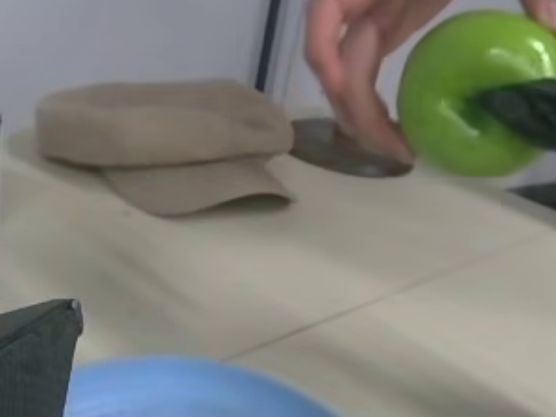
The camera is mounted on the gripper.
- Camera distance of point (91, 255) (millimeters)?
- about 500 millimeters
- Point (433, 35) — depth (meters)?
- about 0.33 meters
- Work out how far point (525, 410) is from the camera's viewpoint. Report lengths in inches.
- about 17 inches
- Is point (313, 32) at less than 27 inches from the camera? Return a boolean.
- true
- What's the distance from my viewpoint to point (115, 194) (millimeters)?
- about 603 millimeters
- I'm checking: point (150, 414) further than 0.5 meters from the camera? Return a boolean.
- false
